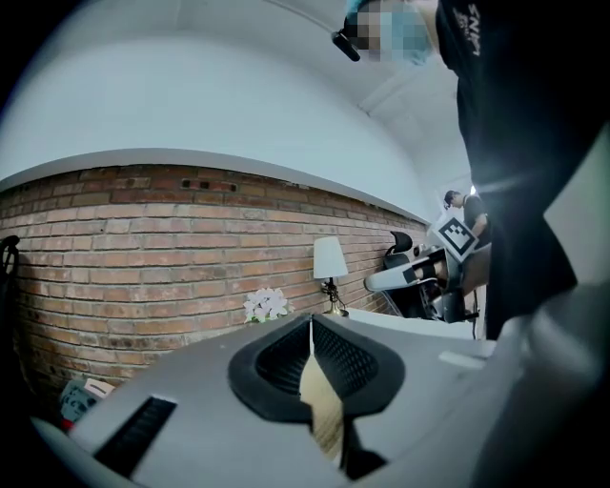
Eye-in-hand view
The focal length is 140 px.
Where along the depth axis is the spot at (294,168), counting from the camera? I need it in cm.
58.1cm
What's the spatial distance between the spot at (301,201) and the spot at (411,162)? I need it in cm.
272.6cm
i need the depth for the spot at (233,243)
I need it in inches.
20.7in
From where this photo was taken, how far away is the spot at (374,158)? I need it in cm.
111.0cm
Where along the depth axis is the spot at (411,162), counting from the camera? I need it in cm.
210.2cm
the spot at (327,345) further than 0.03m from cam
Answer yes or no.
Yes
